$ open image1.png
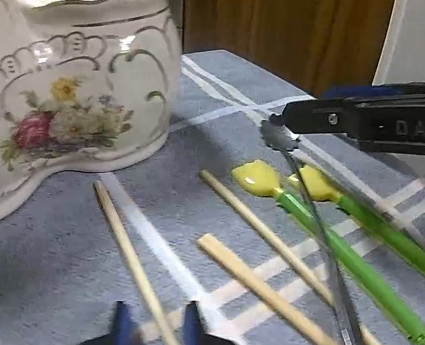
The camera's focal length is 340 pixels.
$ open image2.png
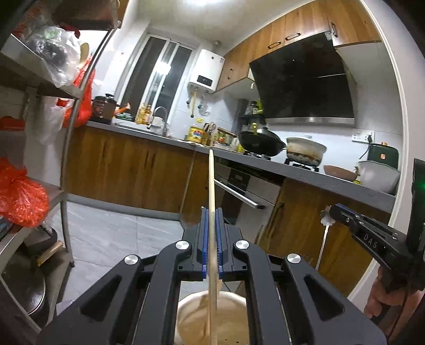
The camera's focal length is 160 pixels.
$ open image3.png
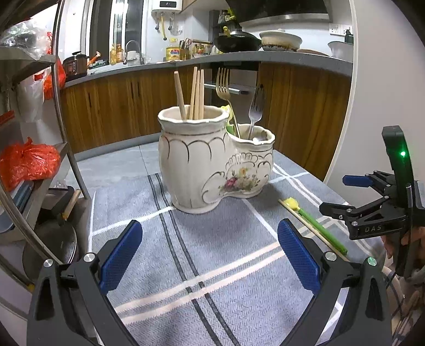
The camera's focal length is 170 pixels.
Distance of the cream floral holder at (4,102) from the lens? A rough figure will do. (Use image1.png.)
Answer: 5 in
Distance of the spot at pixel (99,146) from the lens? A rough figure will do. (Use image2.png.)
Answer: 46 in
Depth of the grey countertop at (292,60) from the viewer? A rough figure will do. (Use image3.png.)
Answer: 16 in
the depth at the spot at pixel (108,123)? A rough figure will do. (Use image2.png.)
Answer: 51 in
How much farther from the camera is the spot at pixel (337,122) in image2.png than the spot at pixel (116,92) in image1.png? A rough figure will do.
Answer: 25 in
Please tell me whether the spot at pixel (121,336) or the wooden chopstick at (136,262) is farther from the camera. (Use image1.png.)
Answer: the wooden chopstick at (136,262)
